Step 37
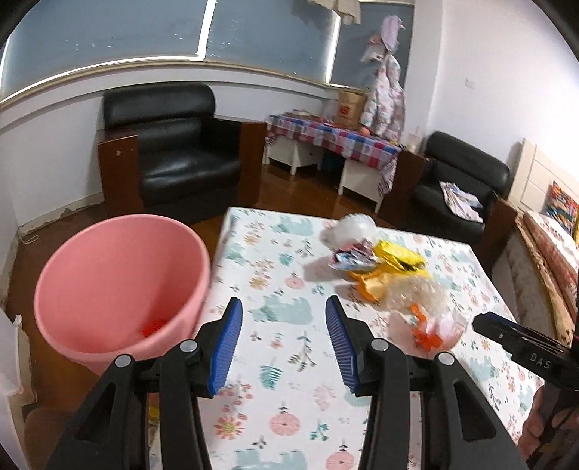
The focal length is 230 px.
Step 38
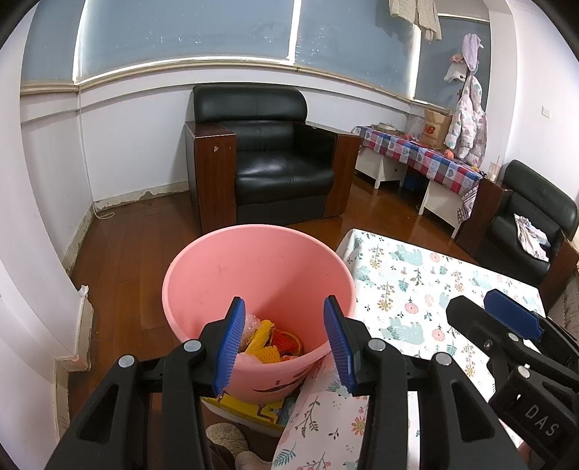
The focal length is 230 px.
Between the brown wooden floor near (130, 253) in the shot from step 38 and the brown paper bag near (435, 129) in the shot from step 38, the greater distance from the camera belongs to the brown paper bag.
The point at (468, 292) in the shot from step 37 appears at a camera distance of 0.3 m.
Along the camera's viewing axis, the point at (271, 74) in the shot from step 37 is 1.7 m out.
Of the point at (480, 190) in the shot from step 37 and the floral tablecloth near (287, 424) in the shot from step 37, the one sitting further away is the point at (480, 190) in the shot from step 37.
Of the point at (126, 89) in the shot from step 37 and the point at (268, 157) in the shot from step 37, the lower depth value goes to the point at (126, 89) in the shot from step 37.
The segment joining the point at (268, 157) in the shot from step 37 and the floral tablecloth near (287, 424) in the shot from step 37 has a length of 2.4 m.
